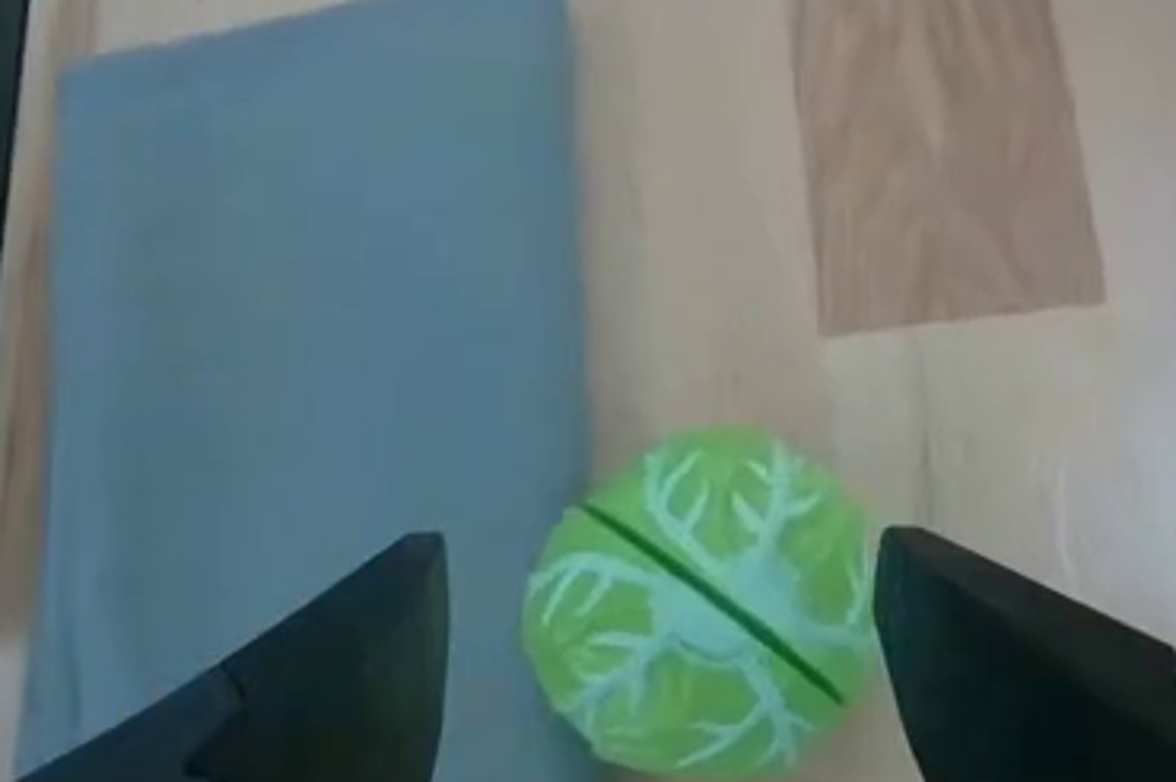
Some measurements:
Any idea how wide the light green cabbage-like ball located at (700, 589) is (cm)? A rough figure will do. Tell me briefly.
5 cm or so.

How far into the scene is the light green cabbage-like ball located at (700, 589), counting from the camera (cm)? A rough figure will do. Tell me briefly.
The light green cabbage-like ball located at (700, 589) sits about 14 cm away.

